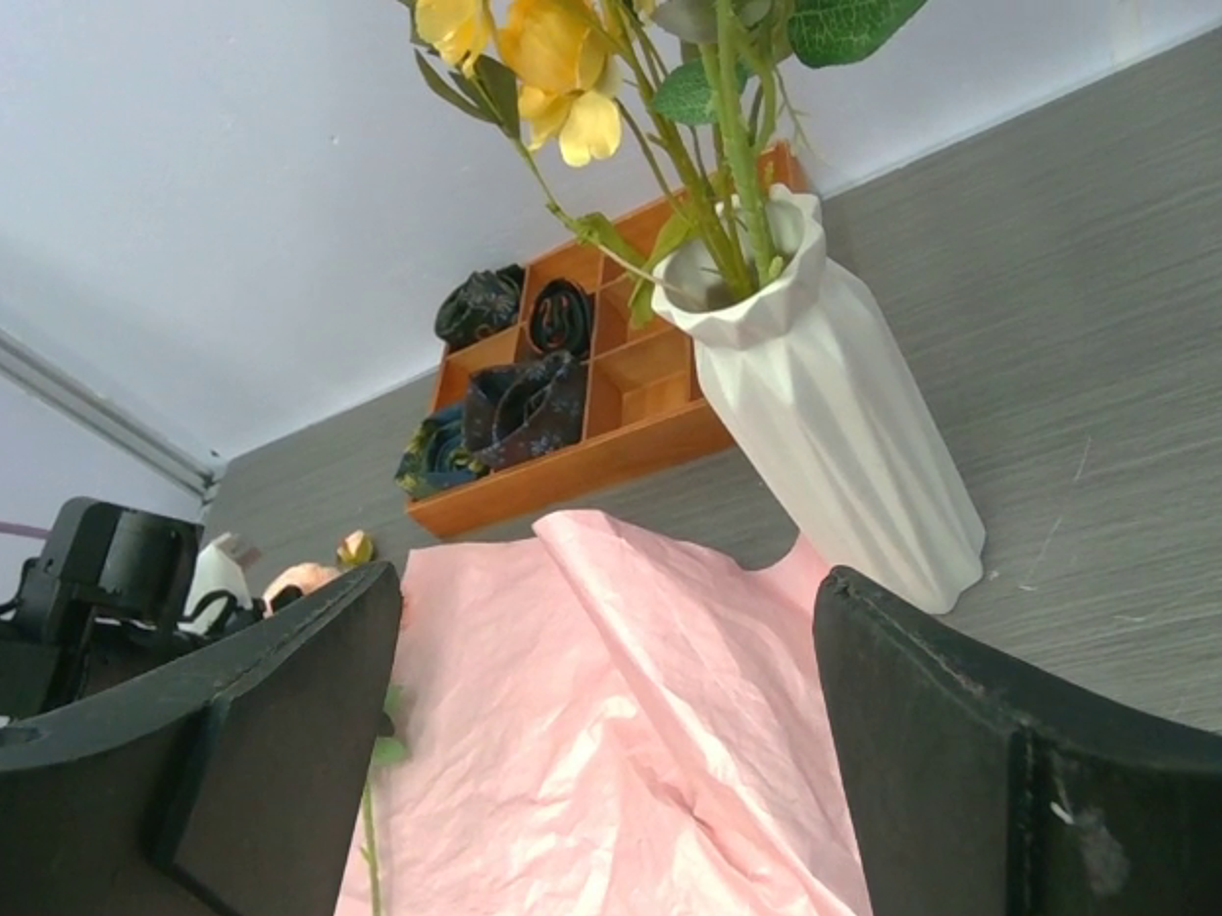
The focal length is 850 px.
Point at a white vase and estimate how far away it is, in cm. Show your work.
Position in the image: (803, 373)
Opposite edges: (751, 464), (909, 370)
Apparent size = √((909 - 751)² + (464 - 370)²) = 184 px
True size ≈ 7.5 cm
Depth = focal length · true size / apparent size = 850 · 7.5 / 184 = 34.6 cm
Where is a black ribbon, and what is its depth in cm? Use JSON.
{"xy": [561, 318], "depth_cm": 67.6}
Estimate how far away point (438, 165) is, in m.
0.718
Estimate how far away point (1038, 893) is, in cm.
7.2
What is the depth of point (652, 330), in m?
0.703
